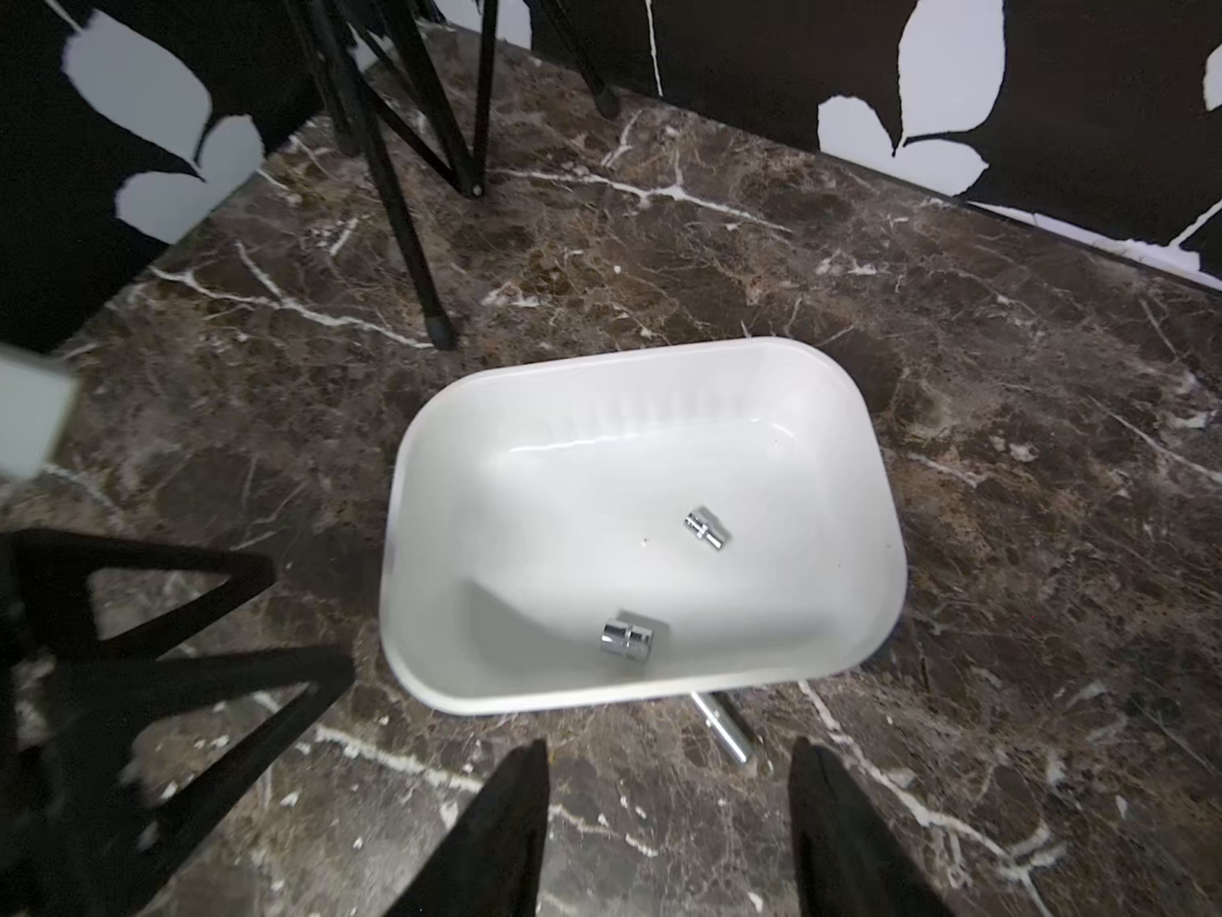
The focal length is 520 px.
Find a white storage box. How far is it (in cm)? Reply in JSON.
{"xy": [491, 445], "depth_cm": 31.3}
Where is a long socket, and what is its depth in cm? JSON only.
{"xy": [724, 727], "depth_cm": 26.6}
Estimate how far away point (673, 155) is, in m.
0.431
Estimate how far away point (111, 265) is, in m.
0.438
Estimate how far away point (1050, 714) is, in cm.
26.4
